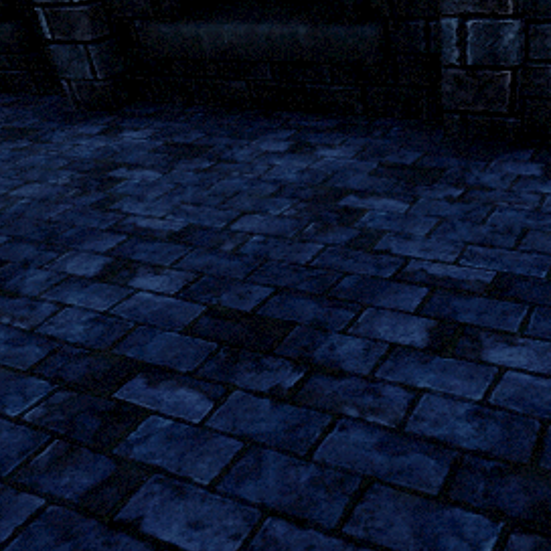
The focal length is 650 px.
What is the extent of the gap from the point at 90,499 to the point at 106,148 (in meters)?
3.04

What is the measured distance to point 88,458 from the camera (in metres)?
1.90

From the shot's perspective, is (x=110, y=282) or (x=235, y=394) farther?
(x=110, y=282)

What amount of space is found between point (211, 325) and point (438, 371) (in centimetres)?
87

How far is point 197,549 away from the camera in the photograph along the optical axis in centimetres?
154

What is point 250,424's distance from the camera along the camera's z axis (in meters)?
1.90

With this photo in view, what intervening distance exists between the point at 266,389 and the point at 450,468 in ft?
2.16

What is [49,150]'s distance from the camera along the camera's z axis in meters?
4.55

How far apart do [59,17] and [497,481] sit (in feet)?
15.0

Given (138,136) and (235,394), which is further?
(138,136)

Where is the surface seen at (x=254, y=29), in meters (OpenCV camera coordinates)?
(-0.09, -1.47, 4.27)

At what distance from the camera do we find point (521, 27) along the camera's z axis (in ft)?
10.7

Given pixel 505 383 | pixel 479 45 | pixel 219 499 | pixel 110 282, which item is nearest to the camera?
pixel 219 499

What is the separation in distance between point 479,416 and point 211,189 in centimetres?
219

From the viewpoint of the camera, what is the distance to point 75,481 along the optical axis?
72.0 inches

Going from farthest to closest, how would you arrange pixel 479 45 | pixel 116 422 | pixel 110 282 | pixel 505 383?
pixel 479 45, pixel 110 282, pixel 116 422, pixel 505 383

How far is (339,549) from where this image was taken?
1.45m

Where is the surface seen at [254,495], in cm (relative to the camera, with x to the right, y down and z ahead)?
(-5, 57, 165)

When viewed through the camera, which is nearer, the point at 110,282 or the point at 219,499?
the point at 219,499

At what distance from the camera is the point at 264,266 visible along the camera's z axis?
2.73 meters

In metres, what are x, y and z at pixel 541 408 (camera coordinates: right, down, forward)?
(0.76, 0.38, 1.72)

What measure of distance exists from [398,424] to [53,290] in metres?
1.66

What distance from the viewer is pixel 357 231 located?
2.87m
